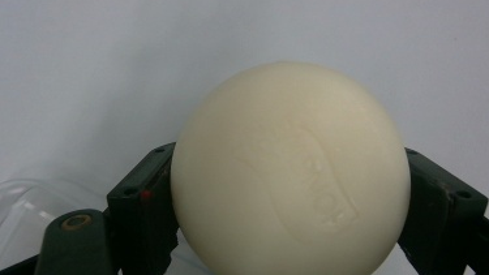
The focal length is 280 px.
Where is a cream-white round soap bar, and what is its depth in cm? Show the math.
Location: (291, 170)
Opposite edges: (207, 99), (376, 267)
Size in the image = √((376 − 207)² + (267 − 99)²) = 238 px
Real size ≈ 6.2 cm
Depth = focal length × real size / size in the image = 280 × 6.2 / 238 = 7.3 cm
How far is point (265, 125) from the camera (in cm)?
7.0
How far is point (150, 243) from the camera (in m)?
0.070
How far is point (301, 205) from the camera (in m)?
0.068
